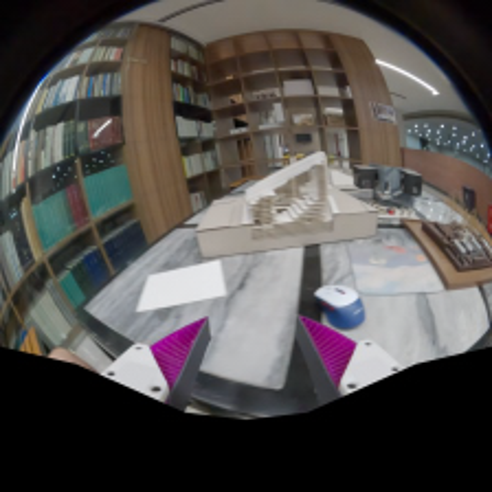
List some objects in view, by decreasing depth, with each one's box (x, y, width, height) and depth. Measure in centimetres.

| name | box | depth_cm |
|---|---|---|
| wooden bookshelf | [169, 33, 53, 180] | 276.0 |
| black speaker | [354, 165, 24, 24] | 71.2 |
| white architectural model | [198, 152, 180, 105] | 53.4 |
| white paper sheet | [136, 261, 90, 51] | 43.4 |
| blue and white computer mouse | [314, 286, 51, 43] | 27.5 |

